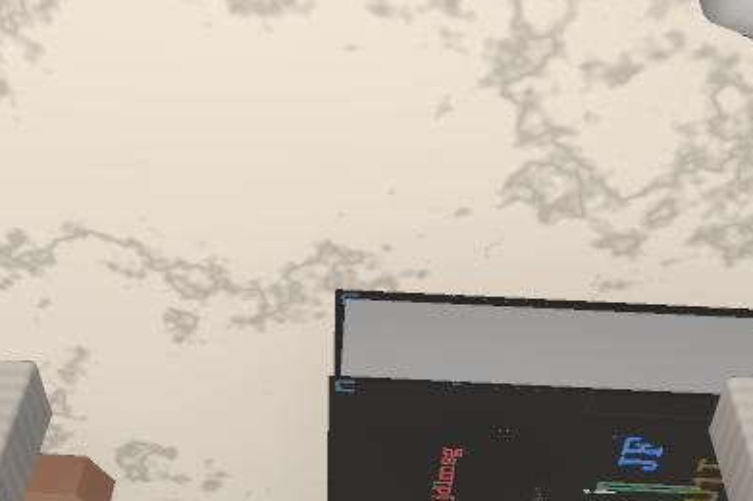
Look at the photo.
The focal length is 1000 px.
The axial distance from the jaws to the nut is 1.2 inches.
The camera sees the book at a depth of 7.4 inches.
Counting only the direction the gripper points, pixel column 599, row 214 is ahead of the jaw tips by 1.5 inches.
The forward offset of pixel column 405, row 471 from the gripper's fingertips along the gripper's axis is 0.6 inches.
